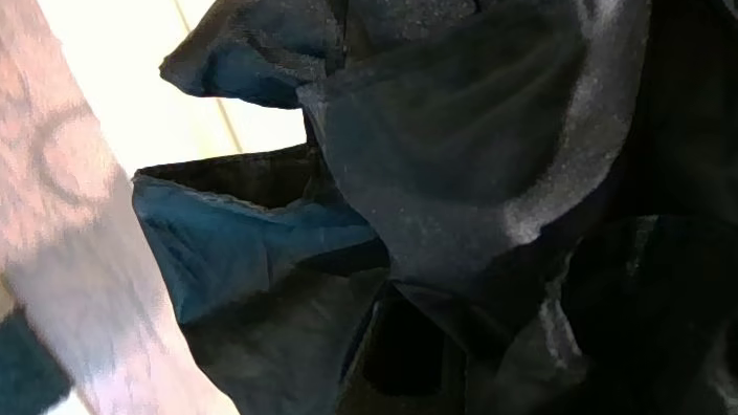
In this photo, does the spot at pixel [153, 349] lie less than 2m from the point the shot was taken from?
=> yes
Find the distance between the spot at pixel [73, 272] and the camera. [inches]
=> 24.9in
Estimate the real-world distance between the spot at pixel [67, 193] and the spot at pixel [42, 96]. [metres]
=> 0.081m
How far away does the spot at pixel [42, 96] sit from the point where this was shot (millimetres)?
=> 596mm
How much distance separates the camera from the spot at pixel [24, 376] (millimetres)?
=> 652mm
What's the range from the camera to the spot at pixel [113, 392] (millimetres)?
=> 664mm
